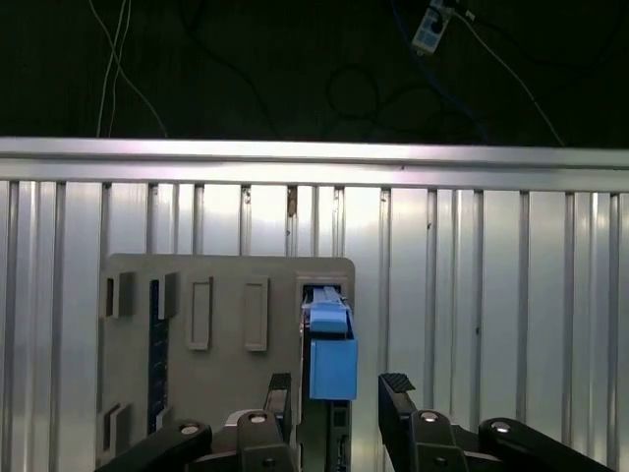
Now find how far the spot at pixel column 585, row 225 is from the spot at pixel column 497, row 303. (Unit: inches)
4.0 inches.

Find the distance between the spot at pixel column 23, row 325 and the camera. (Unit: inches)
13.0 inches.

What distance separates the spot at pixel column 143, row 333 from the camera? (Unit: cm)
32.3 centimeters.

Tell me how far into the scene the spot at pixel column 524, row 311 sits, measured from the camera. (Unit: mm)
333 millimeters.

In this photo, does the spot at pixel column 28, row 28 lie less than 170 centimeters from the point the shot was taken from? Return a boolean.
True

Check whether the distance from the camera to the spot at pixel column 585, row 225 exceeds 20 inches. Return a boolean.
False

